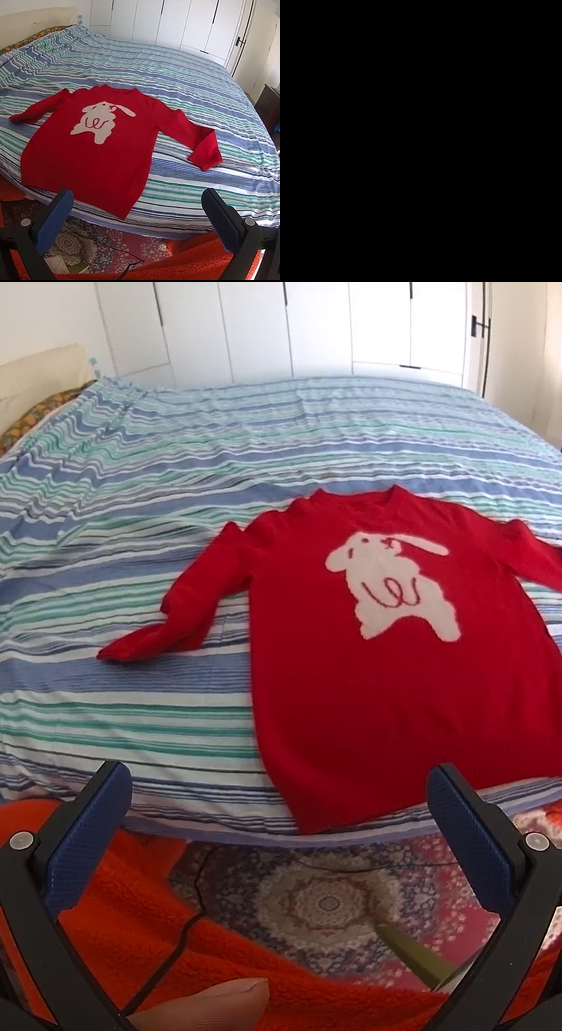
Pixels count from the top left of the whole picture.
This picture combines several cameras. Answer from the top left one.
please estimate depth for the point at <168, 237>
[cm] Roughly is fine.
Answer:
29 cm
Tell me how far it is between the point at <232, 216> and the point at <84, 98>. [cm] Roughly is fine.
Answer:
57 cm
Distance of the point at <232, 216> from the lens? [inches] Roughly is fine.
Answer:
3 in
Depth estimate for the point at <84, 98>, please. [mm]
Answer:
533 mm
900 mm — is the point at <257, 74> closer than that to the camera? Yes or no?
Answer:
No
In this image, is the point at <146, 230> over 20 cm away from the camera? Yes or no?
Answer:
Yes
